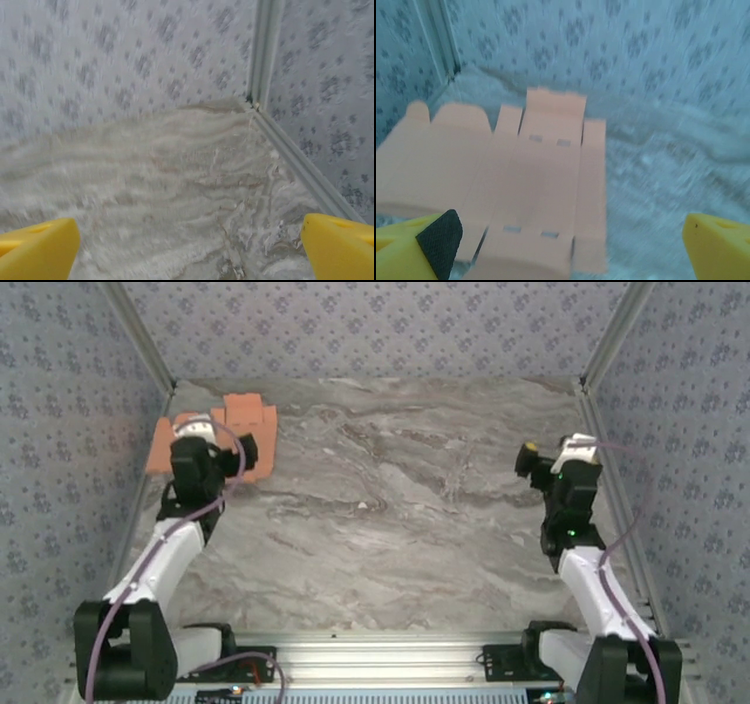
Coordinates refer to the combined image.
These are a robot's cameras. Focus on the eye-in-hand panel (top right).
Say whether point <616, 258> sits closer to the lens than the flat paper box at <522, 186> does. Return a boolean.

true

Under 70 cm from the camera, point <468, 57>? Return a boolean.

true

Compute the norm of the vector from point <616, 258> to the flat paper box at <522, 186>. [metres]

about 0.147 m

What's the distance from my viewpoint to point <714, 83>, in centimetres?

about 44.5 cm

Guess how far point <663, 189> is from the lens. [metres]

about 0.335 m

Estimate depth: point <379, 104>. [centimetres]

about 33.8 cm

